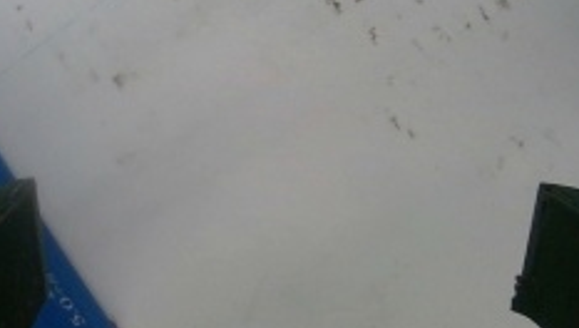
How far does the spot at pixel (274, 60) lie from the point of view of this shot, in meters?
0.278
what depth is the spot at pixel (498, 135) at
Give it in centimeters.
28.2
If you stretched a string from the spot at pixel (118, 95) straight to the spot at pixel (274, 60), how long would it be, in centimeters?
8.5
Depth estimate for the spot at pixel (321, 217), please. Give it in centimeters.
28.5
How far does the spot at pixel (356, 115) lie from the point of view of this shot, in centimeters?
28.1
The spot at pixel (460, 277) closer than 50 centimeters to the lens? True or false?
True.
